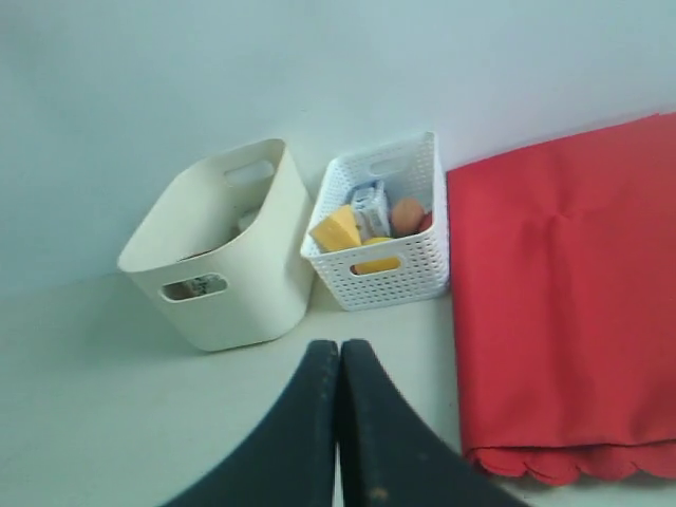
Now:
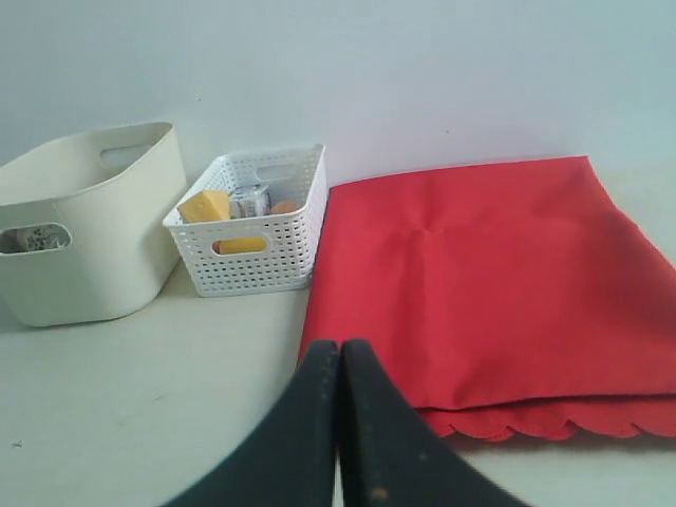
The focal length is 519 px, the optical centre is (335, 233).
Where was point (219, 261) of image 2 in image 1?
[358, 281]
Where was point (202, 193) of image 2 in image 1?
[329, 217]
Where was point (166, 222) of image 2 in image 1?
[304, 252]
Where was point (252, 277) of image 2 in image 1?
[391, 291]
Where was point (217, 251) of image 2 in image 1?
[354, 273]
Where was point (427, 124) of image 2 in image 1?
[546, 91]
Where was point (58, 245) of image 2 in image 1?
[218, 288]
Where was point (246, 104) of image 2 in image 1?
[351, 106]
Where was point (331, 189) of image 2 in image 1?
[448, 174]
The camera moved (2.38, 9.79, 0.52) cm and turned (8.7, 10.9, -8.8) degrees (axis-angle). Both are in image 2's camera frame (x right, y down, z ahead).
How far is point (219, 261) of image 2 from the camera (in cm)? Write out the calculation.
Same point in image 1: (358, 281)
Lens distortion: small
Without the rotation = (358, 281) rotated by (-8.7, -10.9, 8.8) degrees = (244, 359)
Disparity in y = 359 - 261 = 98 px
Pixels from centre = 359 - 233 = 126 px
Depth = (focal length * move down - pixels from centre * move ahead) / disparity = (519 * 9.79 - 126 * 0.52) / 98 = (5081.01 - 65.52) / 98 = 5015.49 / 98 = 51.2 cm
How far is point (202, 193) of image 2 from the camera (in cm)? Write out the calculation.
Same point in image 1: (329, 217)
Lens distortion: small
Without the rotation = (329, 217) rotated by (-8.7, -10.9, 8.8) degrees = (225, 288)
Disparity in y = 288 - 193 = 95 px
Pixels from centre = 288 - 233 = 55 px
Depth = (focal length * move down - pixels from centre * move ahead) / disparity = (519 * 9.79 - 55 * 0.52) / 95 = (5081.01 - 28.6) / 95 = 5052.41 / 95 = 53.2 cm
